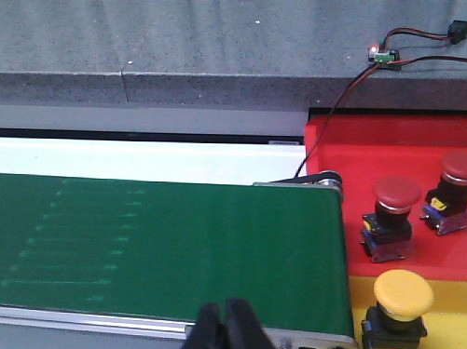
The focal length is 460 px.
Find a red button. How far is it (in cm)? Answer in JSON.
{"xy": [395, 191], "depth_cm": 38.8}
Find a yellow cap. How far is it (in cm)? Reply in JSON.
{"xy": [404, 293], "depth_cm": 31.1}
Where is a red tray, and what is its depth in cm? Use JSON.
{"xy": [366, 148], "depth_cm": 57.0}
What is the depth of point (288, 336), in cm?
30.0
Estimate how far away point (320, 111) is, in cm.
55.4
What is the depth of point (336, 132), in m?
0.568
